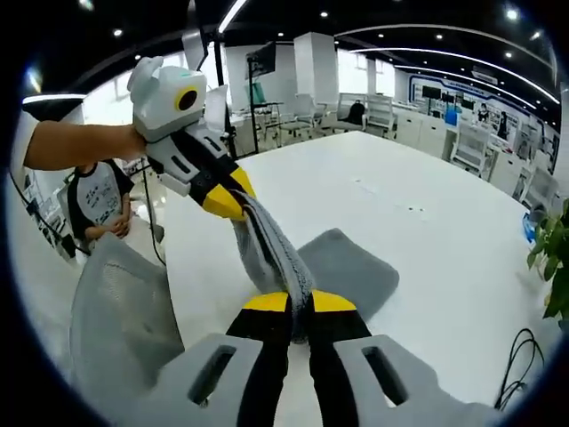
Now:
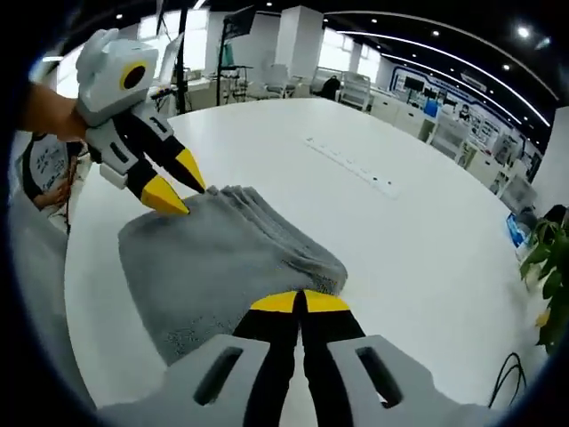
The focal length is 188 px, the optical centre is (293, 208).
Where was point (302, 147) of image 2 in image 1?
[355, 189]
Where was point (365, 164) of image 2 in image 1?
[402, 197]
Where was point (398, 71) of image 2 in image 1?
[414, 80]
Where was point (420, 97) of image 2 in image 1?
[440, 103]
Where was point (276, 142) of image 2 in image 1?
[335, 187]
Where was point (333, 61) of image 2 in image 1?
[352, 81]
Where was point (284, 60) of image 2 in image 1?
[307, 89]
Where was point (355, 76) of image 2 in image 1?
[375, 95]
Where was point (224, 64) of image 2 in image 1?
[256, 102]
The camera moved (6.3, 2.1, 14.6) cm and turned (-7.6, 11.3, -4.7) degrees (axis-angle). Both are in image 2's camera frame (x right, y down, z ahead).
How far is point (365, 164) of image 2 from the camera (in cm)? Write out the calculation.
In image 1: (402, 197)
Lens distortion: too large to triangulate
Estimated depth ≈ 39.3 cm
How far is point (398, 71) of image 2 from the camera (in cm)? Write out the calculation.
In image 1: (414, 80)
Lens distortion: too large to triangulate
Estimated depth ≈ 454.8 cm
